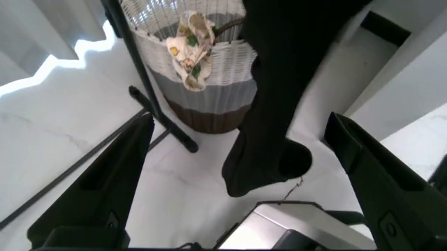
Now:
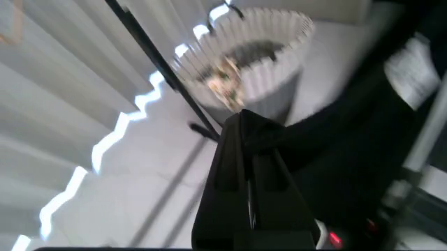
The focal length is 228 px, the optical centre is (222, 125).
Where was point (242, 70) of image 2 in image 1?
[218, 38]
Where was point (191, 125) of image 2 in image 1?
[133, 91]
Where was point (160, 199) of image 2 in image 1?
[67, 172]
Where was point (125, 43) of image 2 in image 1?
out of view
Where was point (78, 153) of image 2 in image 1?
out of view
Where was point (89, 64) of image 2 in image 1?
out of view
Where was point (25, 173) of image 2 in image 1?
out of view
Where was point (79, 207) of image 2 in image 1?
out of view
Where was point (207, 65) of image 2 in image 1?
[174, 23]
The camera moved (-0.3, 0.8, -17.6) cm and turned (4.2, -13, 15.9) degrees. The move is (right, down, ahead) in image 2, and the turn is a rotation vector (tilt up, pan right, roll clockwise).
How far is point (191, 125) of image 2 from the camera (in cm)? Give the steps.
Match in image 1: (133, 91)
Lens distortion: small
Without the rotation = (133, 91) rotated by (-4.2, 13, -15.9) degrees = (185, 126)
Parallax in x = 185 - 191 = -6 px, too small to triangulate
Depth ≈ 122.5 cm
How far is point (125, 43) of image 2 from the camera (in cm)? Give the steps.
Match in image 1: out of view, so can't triangulate
Depth ≈ 119.7 cm
